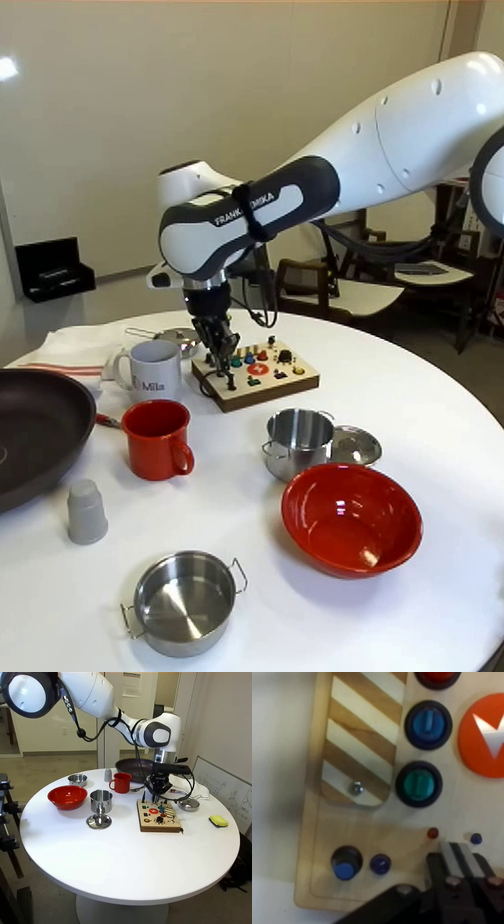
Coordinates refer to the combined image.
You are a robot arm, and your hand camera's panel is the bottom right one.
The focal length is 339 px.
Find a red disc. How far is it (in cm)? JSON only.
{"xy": [499, 736], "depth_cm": 16.0}
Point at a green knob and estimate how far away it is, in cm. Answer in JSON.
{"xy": [418, 783], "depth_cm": 16.0}
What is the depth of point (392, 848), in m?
0.17
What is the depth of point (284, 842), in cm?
19.4
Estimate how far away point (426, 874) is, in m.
0.16
